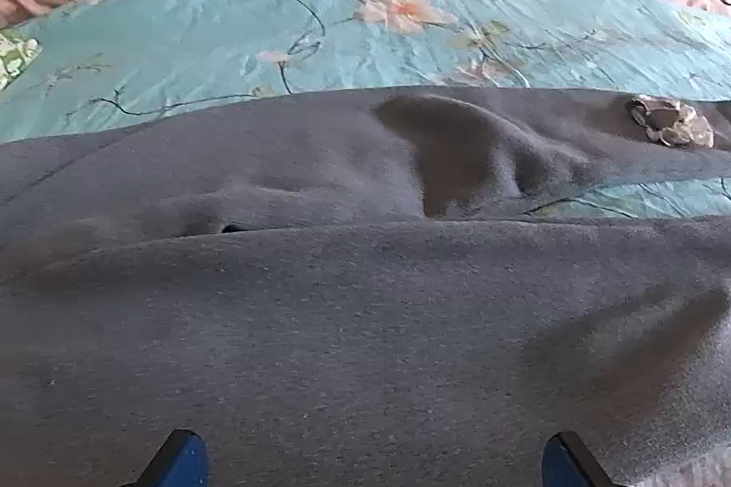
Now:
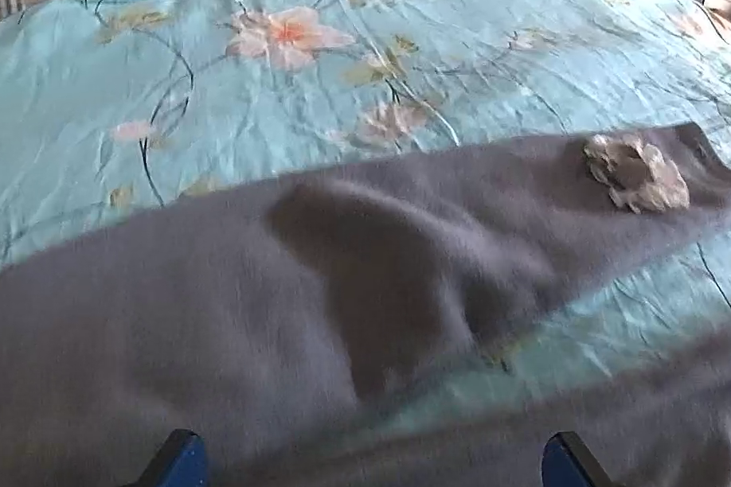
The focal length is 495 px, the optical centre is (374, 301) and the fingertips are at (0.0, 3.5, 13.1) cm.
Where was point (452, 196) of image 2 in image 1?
[517, 115]
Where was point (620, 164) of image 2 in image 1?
[657, 110]
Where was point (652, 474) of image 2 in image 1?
[657, 301]
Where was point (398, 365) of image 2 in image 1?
[458, 199]
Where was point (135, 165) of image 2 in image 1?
[274, 75]
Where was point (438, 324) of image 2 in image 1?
[492, 177]
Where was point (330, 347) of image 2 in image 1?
[409, 183]
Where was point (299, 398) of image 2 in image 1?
[381, 203]
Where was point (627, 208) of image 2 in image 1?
[660, 142]
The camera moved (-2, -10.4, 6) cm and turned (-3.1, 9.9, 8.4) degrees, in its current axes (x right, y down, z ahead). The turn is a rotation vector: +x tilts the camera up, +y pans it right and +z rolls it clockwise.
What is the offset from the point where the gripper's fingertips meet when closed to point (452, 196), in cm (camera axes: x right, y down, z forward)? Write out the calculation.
In image 1: (517, 115)
Lens distortion: too large to triangulate
Estimated depth ≈ 28.0 cm
Right of the camera ≈ 4.5 cm
Down from the camera ≈ -6.1 cm
Offset = (right, down, depth) − fingertips = (4.5, -6.1, 28.0) − (0.0, 3.5, 13.1) = (4.5, -9.6, 14.9) cm
Would the fingertips close on that exact spot? no
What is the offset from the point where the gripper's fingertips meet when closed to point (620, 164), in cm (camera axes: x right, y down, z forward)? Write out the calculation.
In image 1: (657, 110)
Lens distortion: too large to triangulate
Estimated depth ≈ 28.4 cm
Right of the camera ≈ 16.0 cm
Down from the camera ≈ -8.9 cm
Offset = (right, down, depth) − fingertips = (16.0, -8.9, 28.4) − (0.0, 3.5, 13.1) = (16.0, -12.4, 15.3) cm
Would the fingertips close on that exact spot? no
